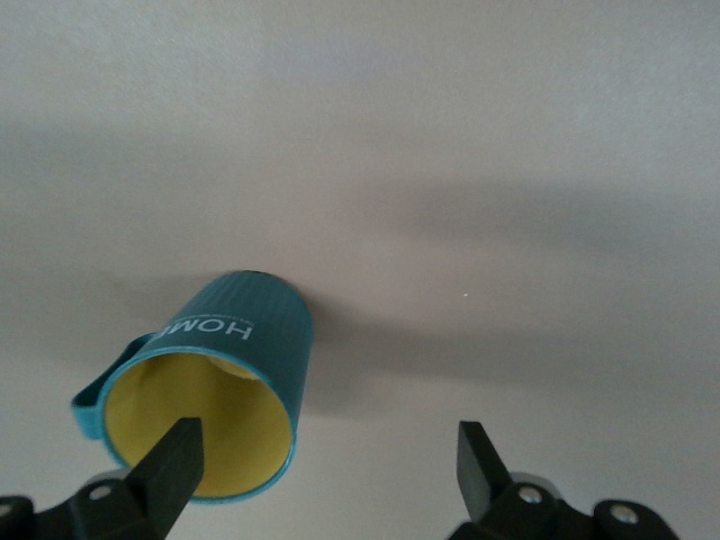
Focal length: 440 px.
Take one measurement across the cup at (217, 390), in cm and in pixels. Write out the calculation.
Real size: about 8.2 cm
Edge pixels: (159, 330), (288, 463)
Size in pixels = sqrt((288 - 159)^2 + (463 - 330)^2) = 185 px
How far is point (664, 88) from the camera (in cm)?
21.7
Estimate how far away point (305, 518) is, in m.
0.33
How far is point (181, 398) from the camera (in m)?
0.24
